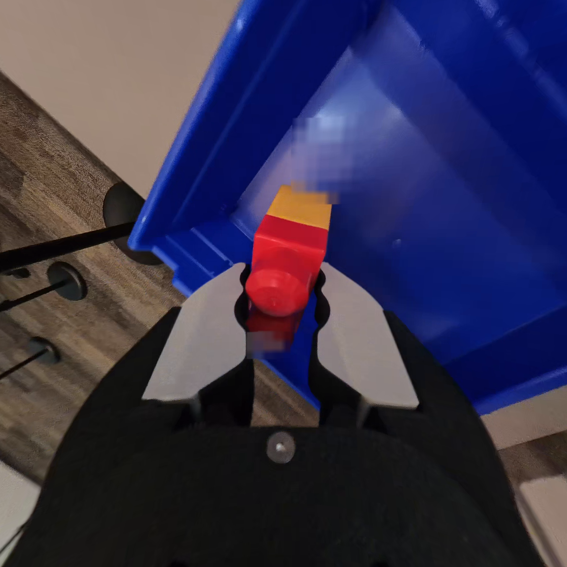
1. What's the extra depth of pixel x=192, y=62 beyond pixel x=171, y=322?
10.2 centimeters
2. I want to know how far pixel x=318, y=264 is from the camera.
10.4 centimeters
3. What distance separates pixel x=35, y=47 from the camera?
20.7 centimeters
